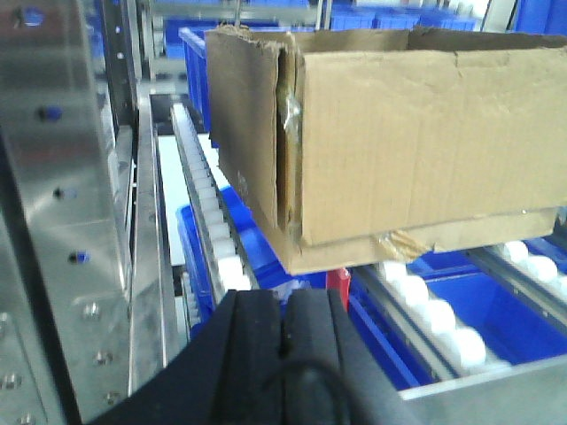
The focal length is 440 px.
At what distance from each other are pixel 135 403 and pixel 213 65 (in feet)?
1.729

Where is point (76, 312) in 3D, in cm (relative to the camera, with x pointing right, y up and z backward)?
(-13.4, -8.2, -30.2)

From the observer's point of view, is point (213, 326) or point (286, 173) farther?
point (286, 173)

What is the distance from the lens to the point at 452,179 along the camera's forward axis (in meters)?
0.380

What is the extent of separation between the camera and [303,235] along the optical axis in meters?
0.356

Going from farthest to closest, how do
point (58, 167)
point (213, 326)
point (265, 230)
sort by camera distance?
1. point (265, 230)
2. point (58, 167)
3. point (213, 326)

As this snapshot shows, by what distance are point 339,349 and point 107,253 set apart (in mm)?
239

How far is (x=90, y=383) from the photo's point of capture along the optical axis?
1.084ft

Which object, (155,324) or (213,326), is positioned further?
(155,324)

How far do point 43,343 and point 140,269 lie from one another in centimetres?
9.0

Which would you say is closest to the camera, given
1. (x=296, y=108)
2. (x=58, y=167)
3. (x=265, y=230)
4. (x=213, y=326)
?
(x=213, y=326)

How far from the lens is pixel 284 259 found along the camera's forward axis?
0.387 metres

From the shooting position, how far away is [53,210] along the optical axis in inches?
10.26

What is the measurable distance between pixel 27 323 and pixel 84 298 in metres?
0.037

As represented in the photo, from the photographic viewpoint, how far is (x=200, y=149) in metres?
0.776

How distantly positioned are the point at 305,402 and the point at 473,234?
0.404 meters

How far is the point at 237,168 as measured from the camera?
493 millimetres

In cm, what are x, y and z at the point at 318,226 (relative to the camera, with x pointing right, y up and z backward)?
(3.7, -2.6, -35.4)

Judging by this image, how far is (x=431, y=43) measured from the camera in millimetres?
618

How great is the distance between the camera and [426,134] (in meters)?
0.352

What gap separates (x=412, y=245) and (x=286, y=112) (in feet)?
0.569

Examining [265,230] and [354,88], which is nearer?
[354,88]

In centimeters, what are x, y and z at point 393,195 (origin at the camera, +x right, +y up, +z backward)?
(10.1, -0.1, -36.7)
